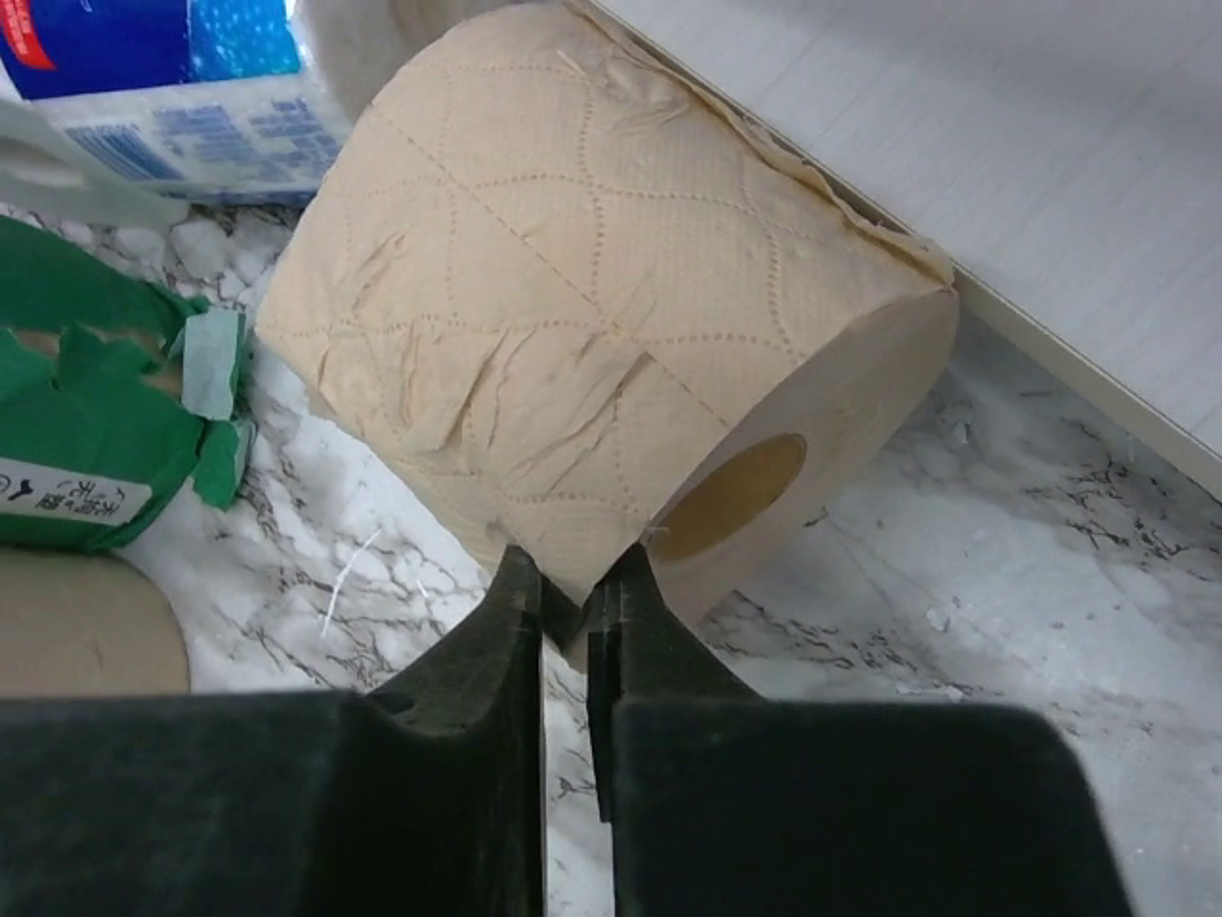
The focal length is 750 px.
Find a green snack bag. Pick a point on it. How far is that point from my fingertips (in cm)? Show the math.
Where the fingertips would meet: pixel (580, 554), depth ≈ 14.9 cm
Green snack bag: pixel (100, 438), depth ≈ 24.7 cm
Ahead = object depth − fingertip depth = 24.7 − 14.9 = 9.8 cm
Right of the fingertips ≈ -16.4 cm
Down from the fingertips ≈ -2.6 cm
Straight-line distance = √(ahead² + right² + down²) = √(9.8² + (-16.4)² + (-2.6)²) = 19.3 cm
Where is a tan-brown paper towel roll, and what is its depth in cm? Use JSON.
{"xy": [608, 325], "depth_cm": 11.9}
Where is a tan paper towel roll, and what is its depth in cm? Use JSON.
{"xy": [86, 625], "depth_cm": 24.1}
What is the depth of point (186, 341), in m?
0.264
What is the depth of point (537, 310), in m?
0.123
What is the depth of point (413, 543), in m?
0.247
